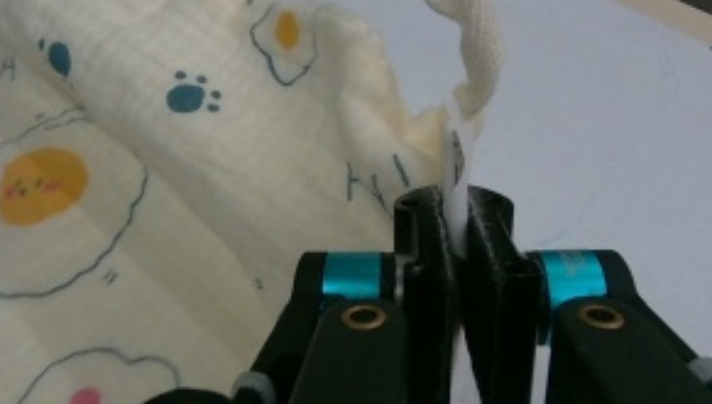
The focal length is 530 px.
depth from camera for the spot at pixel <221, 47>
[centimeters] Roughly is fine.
16 centimeters from the camera.
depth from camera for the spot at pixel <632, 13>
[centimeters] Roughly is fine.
30 centimeters from the camera.
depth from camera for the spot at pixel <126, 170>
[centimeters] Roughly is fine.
22 centimeters from the camera.
